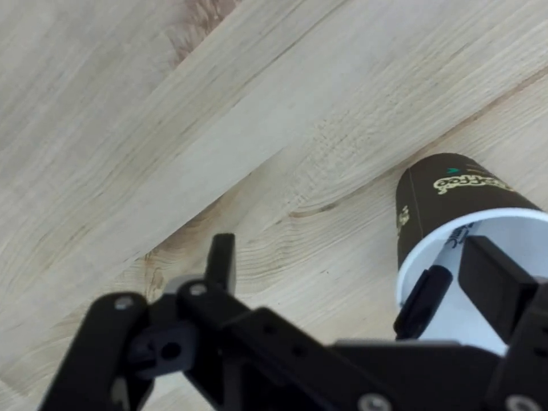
Seen from the camera, the spot at pixel (x=258, y=369) lies at a depth of 0.086 m.
The photo places the spot at pixel (x=178, y=242) at a depth of 0.337 m.
For the spot at pixel (x=158, y=131) versus the tapered dark-brown plastic cup @ (x=436, y=200), closer to the camera is the tapered dark-brown plastic cup @ (x=436, y=200).
The actual distance between the spot at pixel (x=103, y=389) and the tapered dark-brown plastic cup @ (x=436, y=200) is close to 0.178 m.
The camera sees the spot at pixel (x=103, y=389) at a depth of 0.079 m.
